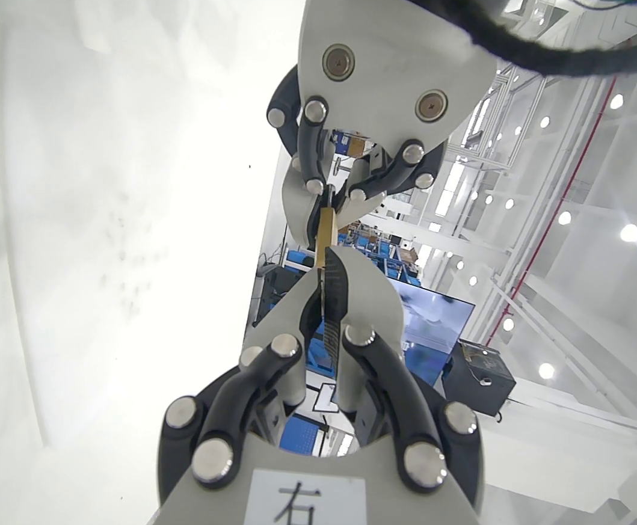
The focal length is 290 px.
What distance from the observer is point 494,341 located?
5.400 metres

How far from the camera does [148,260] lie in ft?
0.861

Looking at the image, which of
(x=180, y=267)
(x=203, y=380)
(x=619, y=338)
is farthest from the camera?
(x=619, y=338)

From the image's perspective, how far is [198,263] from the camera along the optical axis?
1.133 feet

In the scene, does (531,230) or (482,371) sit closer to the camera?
(482,371)

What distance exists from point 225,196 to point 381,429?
1.110 ft

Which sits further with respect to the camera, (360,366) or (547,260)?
(547,260)

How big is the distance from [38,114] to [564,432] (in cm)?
453.7

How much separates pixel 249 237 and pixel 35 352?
320 mm

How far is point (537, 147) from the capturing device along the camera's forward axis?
5486 mm

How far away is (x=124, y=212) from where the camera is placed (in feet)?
0.720

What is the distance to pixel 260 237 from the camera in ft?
1.699

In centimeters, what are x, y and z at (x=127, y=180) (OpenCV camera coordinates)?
(-14.7, -6.4, 21.3)

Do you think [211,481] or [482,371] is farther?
[482,371]

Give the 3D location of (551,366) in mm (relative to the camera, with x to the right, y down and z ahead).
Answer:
(3455, 1535, 4159)

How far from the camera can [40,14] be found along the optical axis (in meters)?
0.124

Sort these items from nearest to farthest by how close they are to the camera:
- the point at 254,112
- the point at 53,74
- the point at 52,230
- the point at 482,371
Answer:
the point at 53,74, the point at 52,230, the point at 254,112, the point at 482,371

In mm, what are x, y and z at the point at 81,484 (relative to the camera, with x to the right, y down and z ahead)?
(-244, 229, 259)

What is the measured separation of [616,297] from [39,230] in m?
5.347

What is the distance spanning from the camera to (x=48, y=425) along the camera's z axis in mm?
206

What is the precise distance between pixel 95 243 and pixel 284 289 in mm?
2443

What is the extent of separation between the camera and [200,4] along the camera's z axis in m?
0.219

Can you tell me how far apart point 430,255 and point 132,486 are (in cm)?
747.9
